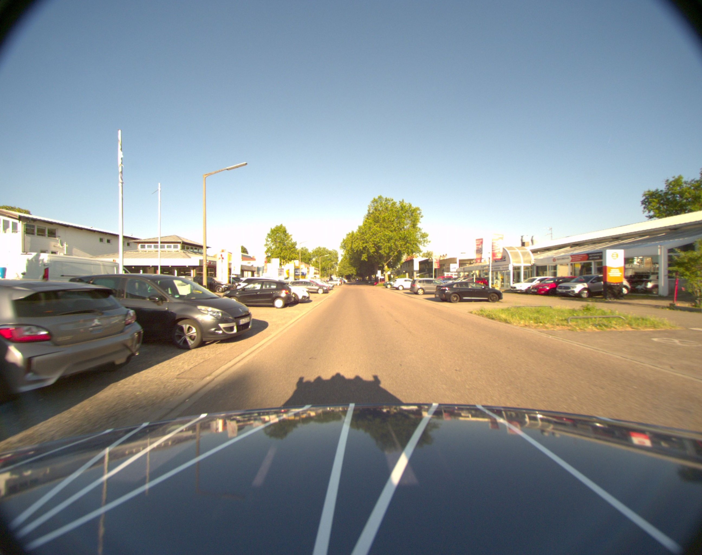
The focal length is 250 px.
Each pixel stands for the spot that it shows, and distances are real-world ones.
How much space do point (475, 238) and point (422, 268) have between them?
3863 cm

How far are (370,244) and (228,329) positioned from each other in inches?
1908

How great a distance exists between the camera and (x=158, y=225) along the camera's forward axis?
1736 centimetres

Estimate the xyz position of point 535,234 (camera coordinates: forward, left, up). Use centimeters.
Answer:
(4405, -3266, 820)

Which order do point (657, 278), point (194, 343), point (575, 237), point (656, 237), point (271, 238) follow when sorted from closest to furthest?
point (194, 343), point (657, 278), point (656, 237), point (575, 237), point (271, 238)

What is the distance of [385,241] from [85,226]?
145 feet

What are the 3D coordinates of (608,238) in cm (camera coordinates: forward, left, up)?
(2487, -2582, 421)

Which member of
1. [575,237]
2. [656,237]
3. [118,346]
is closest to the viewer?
[118,346]

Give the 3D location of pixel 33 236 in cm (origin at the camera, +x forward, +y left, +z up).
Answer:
(2718, 3510, 482)

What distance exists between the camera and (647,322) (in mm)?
7711

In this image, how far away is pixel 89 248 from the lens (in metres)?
32.8

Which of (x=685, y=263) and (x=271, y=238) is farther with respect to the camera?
(x=271, y=238)

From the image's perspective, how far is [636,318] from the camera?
8161 millimetres

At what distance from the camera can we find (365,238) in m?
49.8

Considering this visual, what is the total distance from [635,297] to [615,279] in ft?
4.77

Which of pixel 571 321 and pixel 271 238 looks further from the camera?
pixel 271 238

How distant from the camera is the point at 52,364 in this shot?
2.85 meters

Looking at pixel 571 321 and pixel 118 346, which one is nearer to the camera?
pixel 118 346

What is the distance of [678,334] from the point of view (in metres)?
6.71

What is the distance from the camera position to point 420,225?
48.8 meters

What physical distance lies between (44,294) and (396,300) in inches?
612

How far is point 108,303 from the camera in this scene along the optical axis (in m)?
3.88

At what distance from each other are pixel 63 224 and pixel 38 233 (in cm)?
226
